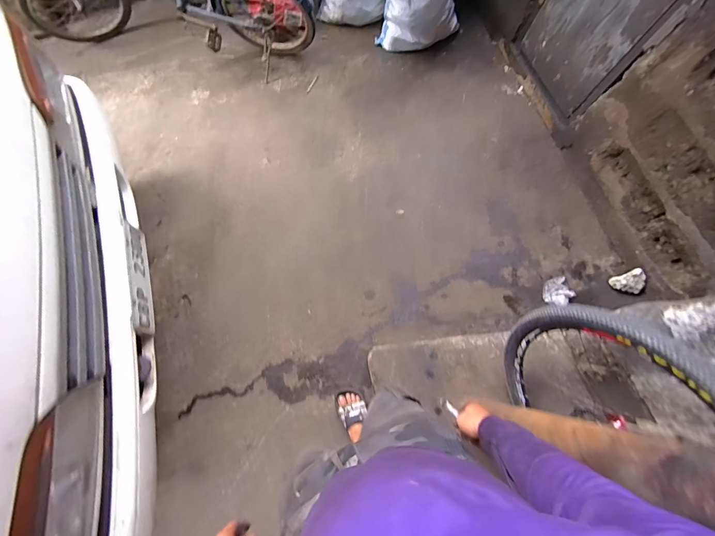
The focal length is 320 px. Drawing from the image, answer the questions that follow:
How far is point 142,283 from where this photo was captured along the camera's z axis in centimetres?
106.9

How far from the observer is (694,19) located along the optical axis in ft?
3.296

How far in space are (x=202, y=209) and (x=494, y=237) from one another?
1431 mm

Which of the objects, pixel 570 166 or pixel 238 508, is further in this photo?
pixel 570 166

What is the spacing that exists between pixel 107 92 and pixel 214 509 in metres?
2.128

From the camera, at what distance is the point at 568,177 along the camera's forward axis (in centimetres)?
161.1

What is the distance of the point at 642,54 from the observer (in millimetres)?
1172

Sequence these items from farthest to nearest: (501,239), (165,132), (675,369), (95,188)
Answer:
(165,132), (501,239), (95,188), (675,369)

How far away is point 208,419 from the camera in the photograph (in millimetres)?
1308

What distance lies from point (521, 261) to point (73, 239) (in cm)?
165.0

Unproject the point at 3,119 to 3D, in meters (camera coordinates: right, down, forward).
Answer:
(-0.817, -0.342, 0.737)

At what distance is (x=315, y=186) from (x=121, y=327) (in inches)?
39.42

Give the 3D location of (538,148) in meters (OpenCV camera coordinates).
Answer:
(0.945, -0.624, 1.668)

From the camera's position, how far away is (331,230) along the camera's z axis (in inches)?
59.13

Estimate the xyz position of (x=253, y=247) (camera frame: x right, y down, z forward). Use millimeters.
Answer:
(-484, -98, 1495)

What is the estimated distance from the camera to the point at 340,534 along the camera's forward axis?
297mm

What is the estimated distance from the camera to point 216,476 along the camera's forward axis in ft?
4.123

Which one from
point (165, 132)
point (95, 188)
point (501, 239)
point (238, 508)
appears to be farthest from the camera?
point (165, 132)

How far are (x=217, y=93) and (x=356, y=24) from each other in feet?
2.972

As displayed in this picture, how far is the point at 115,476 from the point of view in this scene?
32.22 inches

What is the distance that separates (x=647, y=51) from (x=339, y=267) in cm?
140.6

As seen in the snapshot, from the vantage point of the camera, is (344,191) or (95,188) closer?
(95,188)

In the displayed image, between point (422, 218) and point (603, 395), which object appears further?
point (422, 218)
